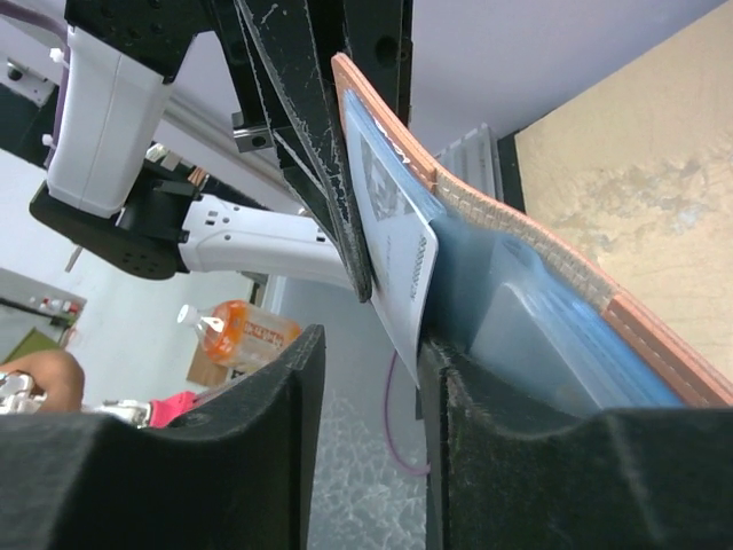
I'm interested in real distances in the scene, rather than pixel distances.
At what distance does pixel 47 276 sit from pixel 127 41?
2.644 metres

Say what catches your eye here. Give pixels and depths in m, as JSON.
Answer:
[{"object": "grey credit card", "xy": [400, 246], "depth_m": 0.122}, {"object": "card holder", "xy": [537, 285], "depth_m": 0.089}]

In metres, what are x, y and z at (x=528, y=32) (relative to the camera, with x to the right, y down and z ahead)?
(0.186, -0.298, 0.534)

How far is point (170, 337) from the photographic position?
271.2cm

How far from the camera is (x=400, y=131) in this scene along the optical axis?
10.9 cm

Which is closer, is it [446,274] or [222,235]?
[446,274]

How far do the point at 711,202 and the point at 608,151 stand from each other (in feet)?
0.431

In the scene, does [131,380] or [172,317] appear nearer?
[131,380]

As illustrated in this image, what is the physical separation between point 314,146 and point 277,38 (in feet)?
0.109

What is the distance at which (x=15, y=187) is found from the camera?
7.736ft

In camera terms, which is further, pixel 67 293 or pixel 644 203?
pixel 67 293

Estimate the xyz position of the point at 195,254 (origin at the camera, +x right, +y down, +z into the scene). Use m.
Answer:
(-0.168, -0.025, 0.421)

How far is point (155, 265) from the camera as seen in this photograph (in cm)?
42.6

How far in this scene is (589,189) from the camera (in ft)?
1.594

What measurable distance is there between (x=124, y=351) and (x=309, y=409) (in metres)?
2.840

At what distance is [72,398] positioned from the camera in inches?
40.42

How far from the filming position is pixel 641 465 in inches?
1.25

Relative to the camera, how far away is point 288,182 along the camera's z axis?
19.4 cm
